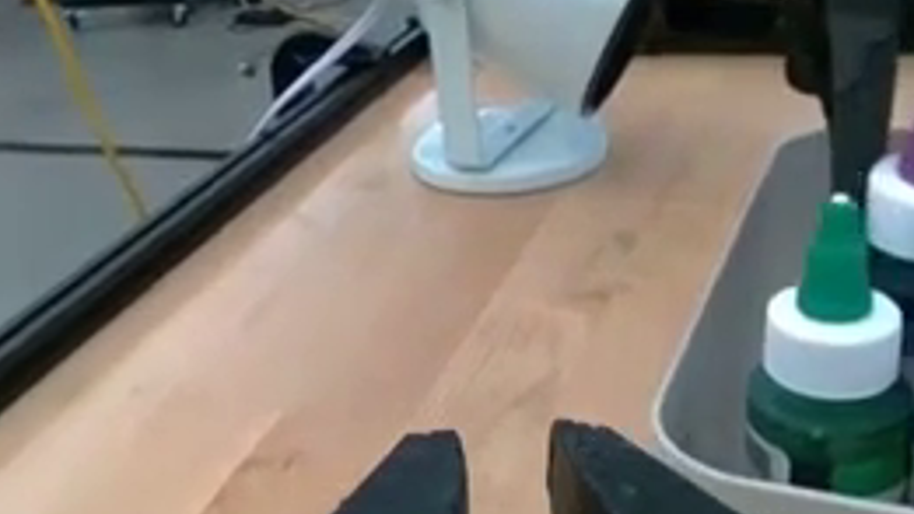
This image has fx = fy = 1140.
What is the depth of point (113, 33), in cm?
387.3
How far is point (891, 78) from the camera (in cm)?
26.6
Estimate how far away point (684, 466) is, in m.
0.228
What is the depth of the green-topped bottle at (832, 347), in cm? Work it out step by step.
Physical size: about 2.7 cm
Opposite edges: (765, 347), (901, 347)
Apparent size = 901 - 765 = 136 px
Depth = focal length * physical size / apparent size = 1140 * 2.7 / 136 = 22.6 cm
